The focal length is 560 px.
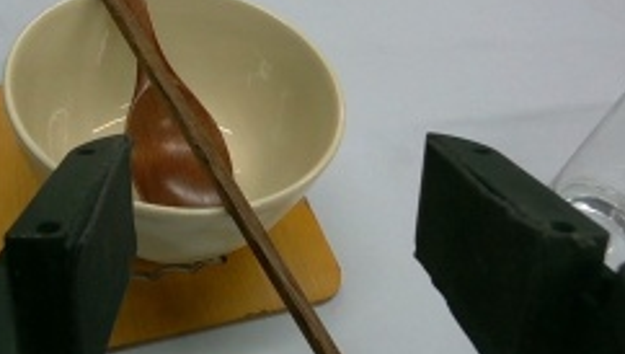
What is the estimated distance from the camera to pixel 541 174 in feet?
1.076

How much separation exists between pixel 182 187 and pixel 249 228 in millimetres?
63

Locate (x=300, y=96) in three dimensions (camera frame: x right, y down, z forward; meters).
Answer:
(-0.005, -0.033, 0.232)

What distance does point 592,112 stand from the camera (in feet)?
1.255

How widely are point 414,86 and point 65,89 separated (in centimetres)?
21.1

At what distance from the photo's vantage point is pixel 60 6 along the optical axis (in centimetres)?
20.0

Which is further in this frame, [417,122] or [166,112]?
[417,122]

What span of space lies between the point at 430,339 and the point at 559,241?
6.93 inches

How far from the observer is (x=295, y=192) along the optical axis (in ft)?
0.581

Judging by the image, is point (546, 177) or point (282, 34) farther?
point (546, 177)

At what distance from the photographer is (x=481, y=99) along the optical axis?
360mm

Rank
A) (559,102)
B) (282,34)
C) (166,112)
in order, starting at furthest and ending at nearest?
1. (559,102)
2. (282,34)
3. (166,112)

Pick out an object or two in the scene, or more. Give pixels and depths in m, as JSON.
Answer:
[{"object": "bowl", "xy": [254, 83], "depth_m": 0.249}]

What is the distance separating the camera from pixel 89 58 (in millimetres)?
220

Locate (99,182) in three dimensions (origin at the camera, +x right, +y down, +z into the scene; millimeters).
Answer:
(-32, 1, 80)

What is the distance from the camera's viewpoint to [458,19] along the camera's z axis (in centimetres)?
41.9

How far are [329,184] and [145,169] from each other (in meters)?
0.100

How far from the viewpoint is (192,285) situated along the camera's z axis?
21.8 centimetres
